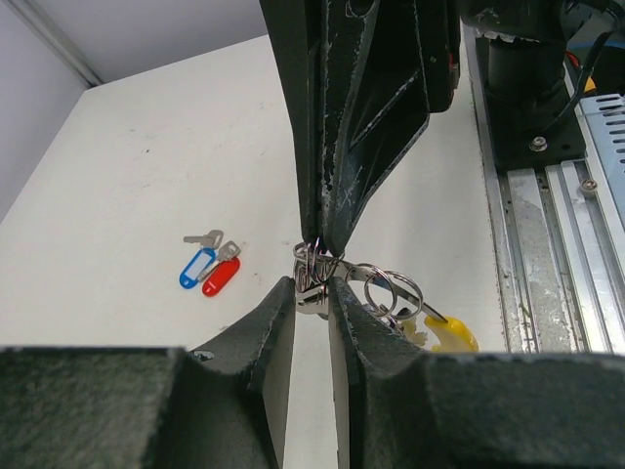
Q: find the forward offset of the blue-tagged key @ (202, 259) from the fingertips along the gripper's pointing direction
(Unit: millimeters)
A: approximately 158mm
Q: What left-right shift would put the TCP in line with the blue-tagged key @ (202, 259)? (Unit: millimeters)
A: left 119mm
